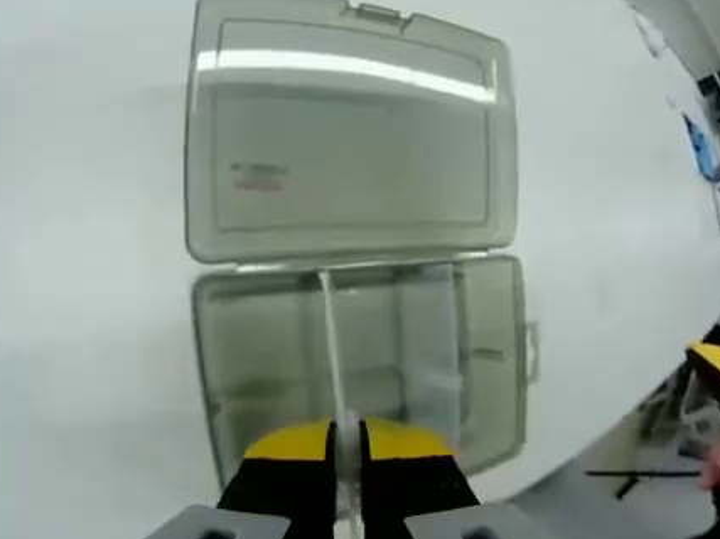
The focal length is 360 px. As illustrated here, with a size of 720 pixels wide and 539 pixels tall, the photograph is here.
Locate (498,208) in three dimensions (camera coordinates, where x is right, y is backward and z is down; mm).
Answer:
(76, -185, -34)

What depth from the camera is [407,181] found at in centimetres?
16.6

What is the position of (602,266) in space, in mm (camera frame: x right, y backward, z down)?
(239, -294, -2)

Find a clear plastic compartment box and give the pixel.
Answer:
(267,373)

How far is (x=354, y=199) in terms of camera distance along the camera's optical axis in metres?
0.158

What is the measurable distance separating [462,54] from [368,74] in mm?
58

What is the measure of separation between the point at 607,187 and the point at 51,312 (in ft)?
1.569

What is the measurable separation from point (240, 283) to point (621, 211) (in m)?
0.391

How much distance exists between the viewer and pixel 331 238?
0.155 m

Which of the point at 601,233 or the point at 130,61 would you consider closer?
the point at 130,61

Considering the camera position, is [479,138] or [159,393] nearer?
[159,393]

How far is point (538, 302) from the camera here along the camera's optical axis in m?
0.252

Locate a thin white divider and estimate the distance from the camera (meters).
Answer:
[329,339], 0.186 meters

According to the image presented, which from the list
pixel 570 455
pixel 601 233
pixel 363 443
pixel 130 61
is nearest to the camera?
pixel 363 443

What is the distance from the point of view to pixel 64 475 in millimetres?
125

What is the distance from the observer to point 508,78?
0.561 ft

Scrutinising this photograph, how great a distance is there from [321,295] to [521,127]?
0.722 feet

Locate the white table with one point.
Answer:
(5,196)

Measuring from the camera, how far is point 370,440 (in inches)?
3.54

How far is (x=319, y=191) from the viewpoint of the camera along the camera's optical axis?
0.151 m
